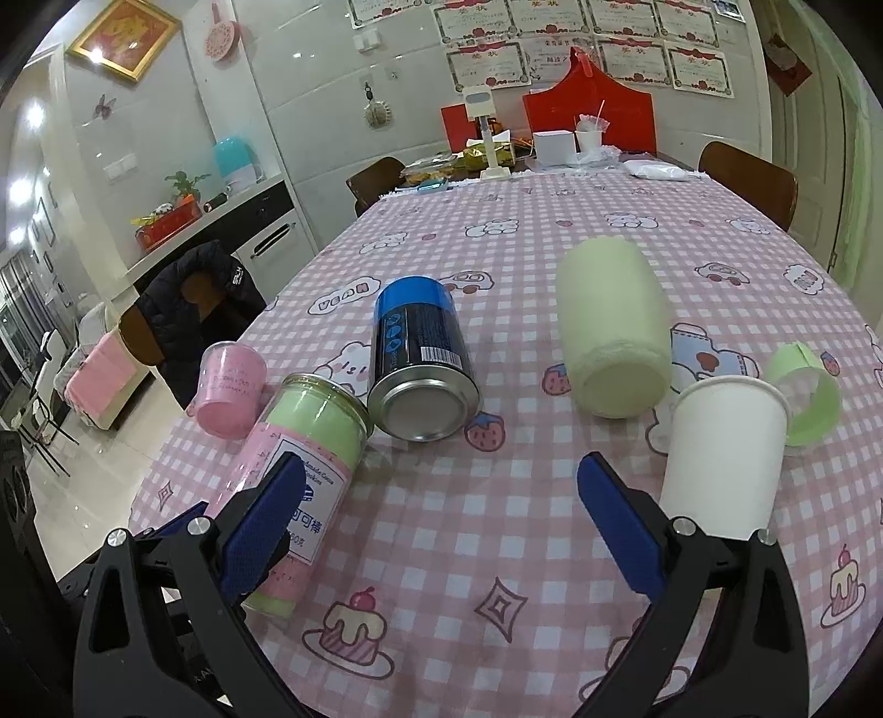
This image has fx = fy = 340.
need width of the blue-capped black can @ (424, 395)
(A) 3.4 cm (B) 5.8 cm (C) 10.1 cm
B
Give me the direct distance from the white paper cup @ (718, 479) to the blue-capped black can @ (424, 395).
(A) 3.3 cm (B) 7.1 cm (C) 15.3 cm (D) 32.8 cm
C
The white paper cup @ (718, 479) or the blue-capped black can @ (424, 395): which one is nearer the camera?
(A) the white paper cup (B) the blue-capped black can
A
